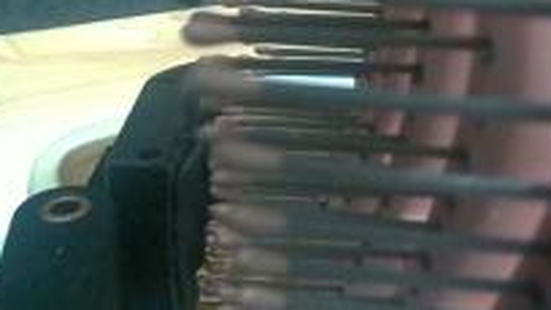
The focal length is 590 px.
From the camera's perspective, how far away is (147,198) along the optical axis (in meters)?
0.081

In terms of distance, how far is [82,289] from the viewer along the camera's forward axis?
61 millimetres

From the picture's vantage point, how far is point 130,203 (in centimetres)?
8.1

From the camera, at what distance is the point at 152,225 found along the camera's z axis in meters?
0.082

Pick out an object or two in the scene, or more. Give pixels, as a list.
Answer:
- hairbrush [519, 106]

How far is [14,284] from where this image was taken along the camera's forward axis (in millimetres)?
61
